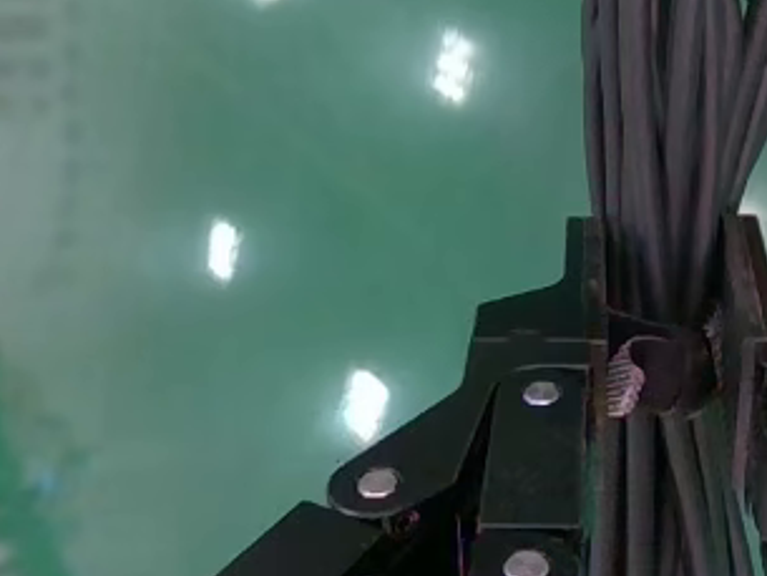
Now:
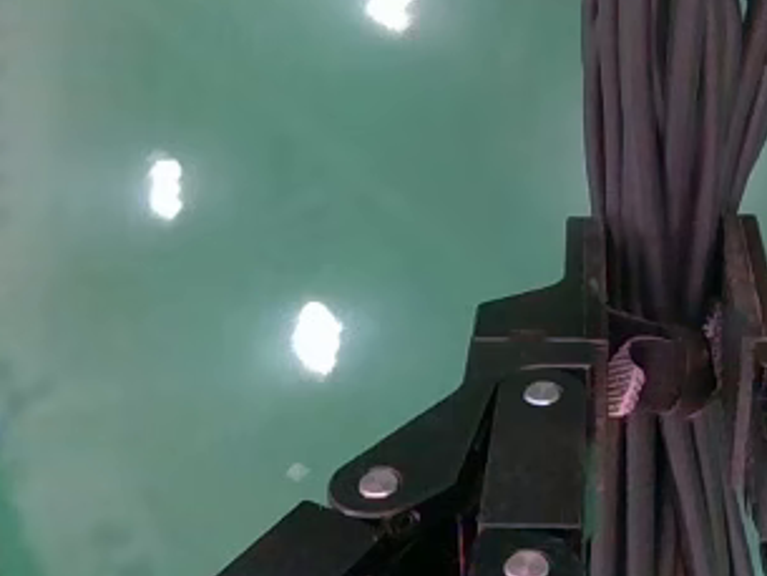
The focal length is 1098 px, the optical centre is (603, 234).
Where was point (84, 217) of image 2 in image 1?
[146, 278]
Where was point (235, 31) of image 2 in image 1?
[318, 106]
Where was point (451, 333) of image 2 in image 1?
hidden
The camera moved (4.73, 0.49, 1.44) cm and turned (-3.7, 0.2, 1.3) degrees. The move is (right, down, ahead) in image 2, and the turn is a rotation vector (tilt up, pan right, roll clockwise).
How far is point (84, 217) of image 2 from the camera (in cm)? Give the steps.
In image 1: (146, 278)
Lens distortion: small
With the camera's turn undone = (146, 278) rotated by (3.7, -0.2, -1.3) degrees = (142, 217)
Parallax in x = 142 - 84 = 58 px
Pixels from centre = 142 - 603 = -461 px
Depth = (focal length × move right - pixels from centre × move ahead) / parallax = (1098 × 4.73 - (-461) × 1.44) / 58 = (5193.54 - (-663.84)) / 58 = 5857.38 / 58 = 101.0 cm
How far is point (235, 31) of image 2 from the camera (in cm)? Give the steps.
In image 1: (318, 106)
Lens distortion: small
With the camera's turn undone = (318, 106) rotated by (3.7, -0.2, -1.3) degrees = (308, 40)
Parallax in x = 308 - 235 = 73 px
Pixels from centre = 308 - 603 = -295 px
Depth = (focal length × move right - pixels from centre × move ahead) / parallax = (1098 × 4.73 - (-295) × 1.44) / 73 = (5193.54 - (-424.8)) / 73 = 5618.34 / 73 = 77.0 cm
